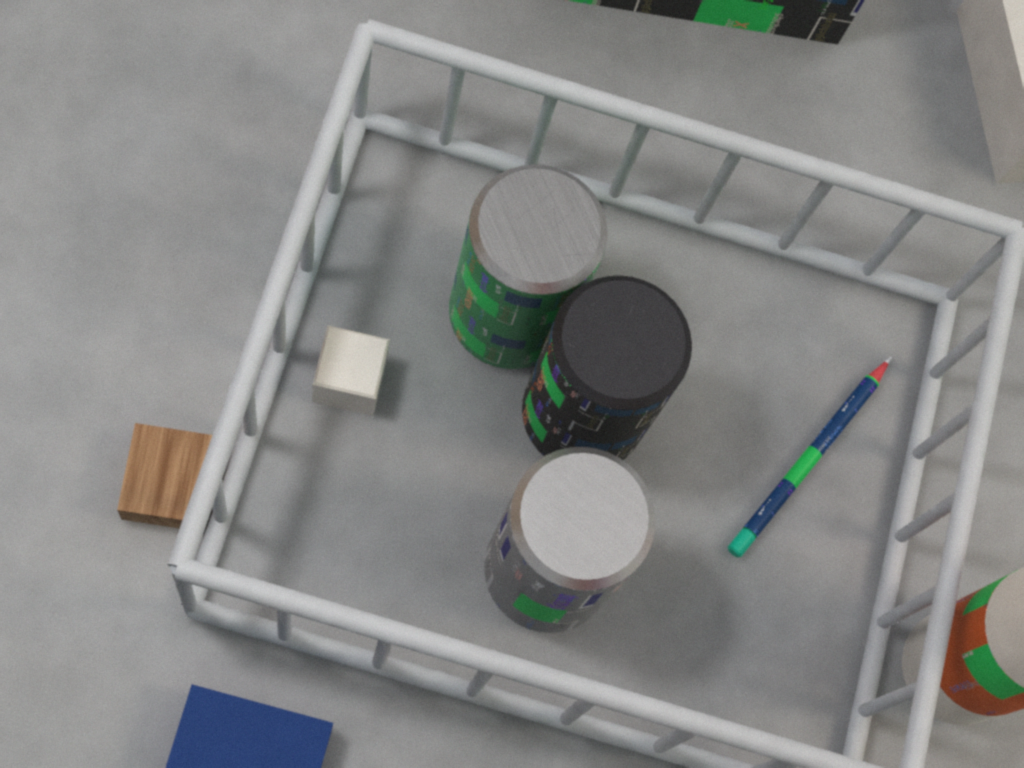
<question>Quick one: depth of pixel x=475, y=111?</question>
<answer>About 0.969 metres.</answer>
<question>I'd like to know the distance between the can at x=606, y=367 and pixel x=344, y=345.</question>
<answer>The distance is about 0.153 metres.</answer>
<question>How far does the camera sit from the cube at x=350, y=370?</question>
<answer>Roughly 0.881 metres from the viewpoint.</answer>
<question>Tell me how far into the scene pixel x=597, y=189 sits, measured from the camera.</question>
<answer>The depth is 0.950 metres.</answer>
